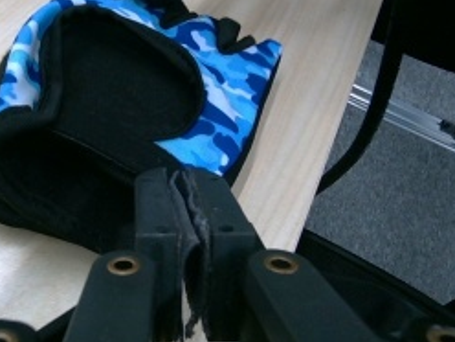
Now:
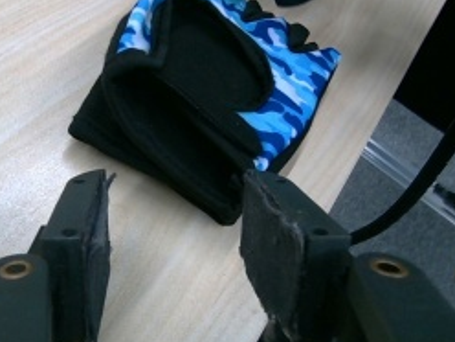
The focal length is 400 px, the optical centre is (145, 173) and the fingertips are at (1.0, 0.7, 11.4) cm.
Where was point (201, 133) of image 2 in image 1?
[119, 183]
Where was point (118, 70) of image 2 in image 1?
out of view
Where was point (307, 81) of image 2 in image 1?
[243, 88]
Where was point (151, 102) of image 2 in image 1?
[52, 159]
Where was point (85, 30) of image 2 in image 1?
out of view
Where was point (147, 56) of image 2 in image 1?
[33, 110]
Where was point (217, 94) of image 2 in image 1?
[133, 129]
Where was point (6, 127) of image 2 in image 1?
out of view
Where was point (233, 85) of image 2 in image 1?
[155, 111]
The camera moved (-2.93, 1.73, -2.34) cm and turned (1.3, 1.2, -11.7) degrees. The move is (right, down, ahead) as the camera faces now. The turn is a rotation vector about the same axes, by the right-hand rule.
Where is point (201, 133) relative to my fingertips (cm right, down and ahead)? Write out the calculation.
In image 1: (119, 183)
Lens distortion: small
Without the rotation = (119, 183) rotated by (-1.3, -1.2, 11.7) degrees = (108, 186)
Disparity in x = 108 − 201 = -93 px
Pixels from centre = 108 − 145 = -37 px
Depth = (focal length × move right − pixels from centre × move ahead) / disparity = (400 × (-2.93) − (-37) × (-2.34)) / (-93) = (-1172 − 86.58) / (-93) = -1258.58 / (-93) = 13.5 cm
Right of the camera = (x − centre x) × depth / focal length = (201 − 145) × 13.5 / 400 = 1.9 cm
Down from the camera = (y − centre y) × depth / focal length = (133 − 173) × 13.5 / 400 = -1.4 cm
Offset = (right, down, depth) − fingertips = (1.9, -1.4, 13.5) − (1.0, 0.7, 11.4) = (0.9, -2.1, 2.1) cm
Would the fingertips close on that exact spot? no
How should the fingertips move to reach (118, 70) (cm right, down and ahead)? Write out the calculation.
In image 1: out of view, so can't triangulate
Depth by eye ≈ 12.5 cm
Right of the camera = (x − centre x) × depth / focal length = (118 − 145) × 12.5 / 400 = -0.8 cm
Down from the camera = (y − centre y) × depth / focal length = (70 − 173) × 12.5 / 400 = -3.2 cm
Offset = (right, down, depth) − fingertips = (-0.8, -3.2, 12.5) − (1.0, 0.7, 11.4) = (-1.8, -3.9, 1.1) cm
Would the fingertips close on that exact spot? no
